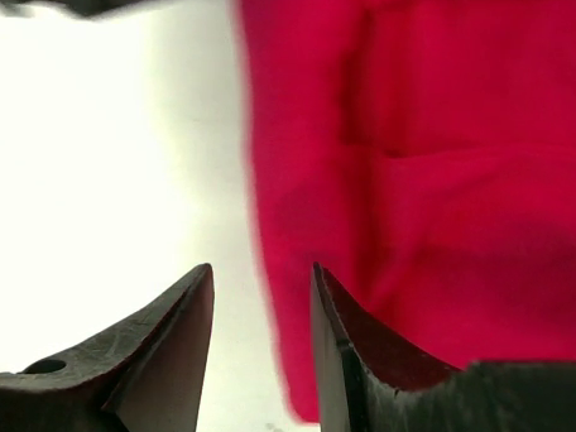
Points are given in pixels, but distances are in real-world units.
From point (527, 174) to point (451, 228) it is 29 mm.
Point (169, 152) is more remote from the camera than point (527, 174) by 88 mm.
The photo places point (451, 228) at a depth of 168 mm.
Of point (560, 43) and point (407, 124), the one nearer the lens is point (560, 43).
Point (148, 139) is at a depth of 246 mm.
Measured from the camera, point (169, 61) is 226 mm away.
